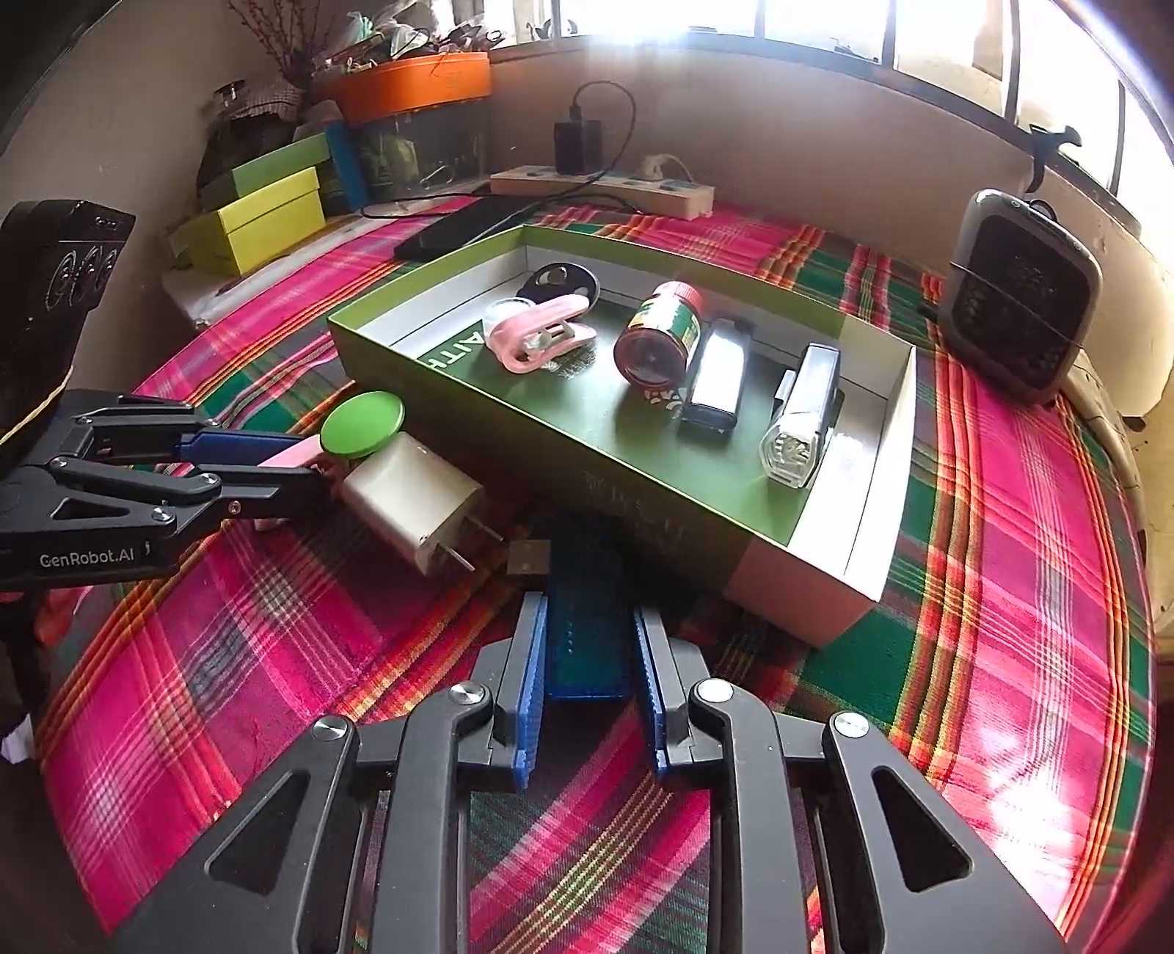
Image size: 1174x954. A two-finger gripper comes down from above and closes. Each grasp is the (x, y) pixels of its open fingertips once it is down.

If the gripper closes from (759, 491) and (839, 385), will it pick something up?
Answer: Yes

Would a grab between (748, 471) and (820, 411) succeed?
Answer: No

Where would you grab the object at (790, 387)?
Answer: [[745, 404], [843, 442]]

